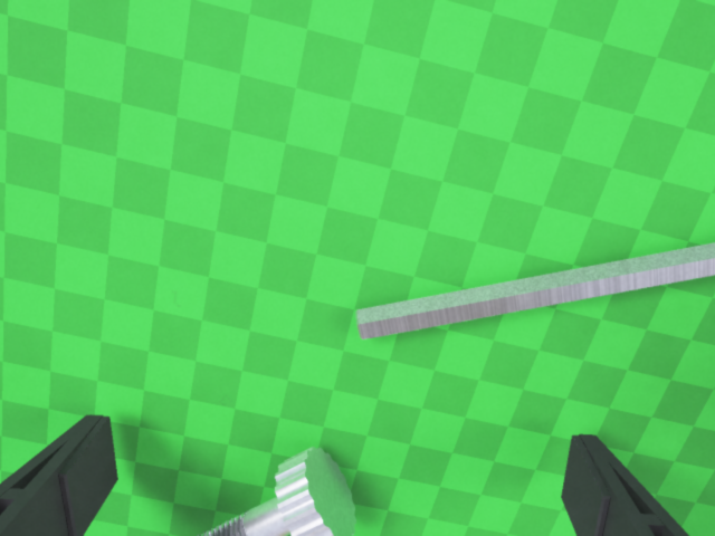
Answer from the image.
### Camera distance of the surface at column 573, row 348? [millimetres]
116

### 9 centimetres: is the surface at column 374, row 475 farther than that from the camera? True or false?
true

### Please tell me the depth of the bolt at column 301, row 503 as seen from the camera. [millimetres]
111

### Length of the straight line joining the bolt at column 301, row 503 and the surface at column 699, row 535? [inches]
3.7

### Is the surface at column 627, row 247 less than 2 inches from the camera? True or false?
false

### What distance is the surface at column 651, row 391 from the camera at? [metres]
0.120

